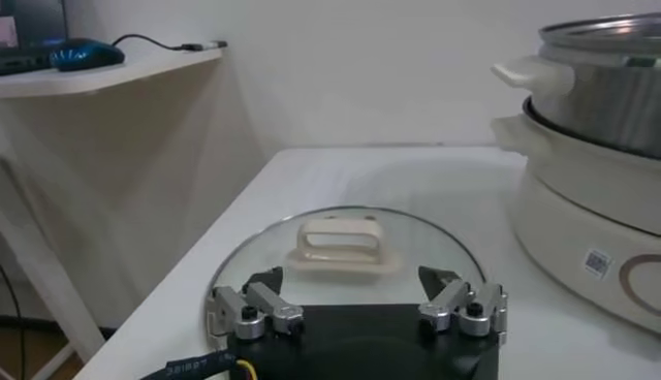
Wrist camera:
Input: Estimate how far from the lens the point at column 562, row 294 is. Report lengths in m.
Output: Approximately 0.313 meters.
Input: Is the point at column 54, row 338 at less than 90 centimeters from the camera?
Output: No.
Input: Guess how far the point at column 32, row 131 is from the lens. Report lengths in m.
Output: Looks like 0.850 meters.
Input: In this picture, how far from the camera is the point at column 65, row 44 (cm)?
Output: Roughly 45.3 centimeters from the viewpoint.
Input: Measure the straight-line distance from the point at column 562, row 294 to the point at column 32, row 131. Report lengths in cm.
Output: I get 114.2 centimeters.
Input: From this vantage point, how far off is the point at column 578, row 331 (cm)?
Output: The depth is 27.9 centimeters.
